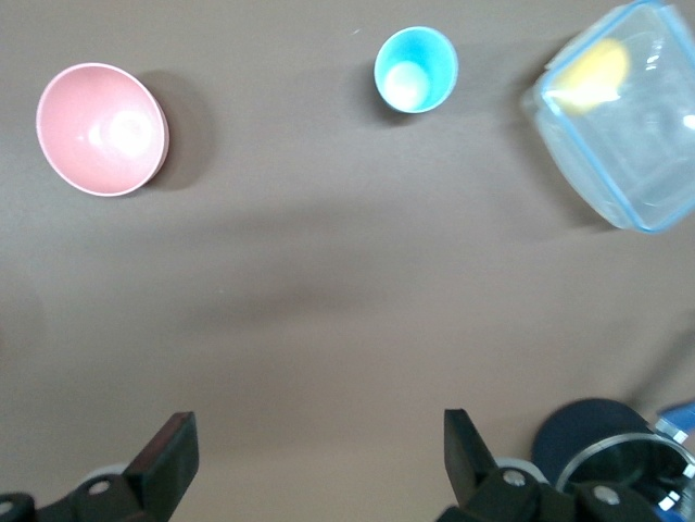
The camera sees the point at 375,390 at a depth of 55.8cm.
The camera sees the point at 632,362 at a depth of 53.9cm.
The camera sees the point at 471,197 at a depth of 50.0cm.
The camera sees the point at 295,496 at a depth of 60.0cm.
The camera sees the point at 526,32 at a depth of 45.7cm.
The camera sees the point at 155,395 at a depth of 57.1cm.
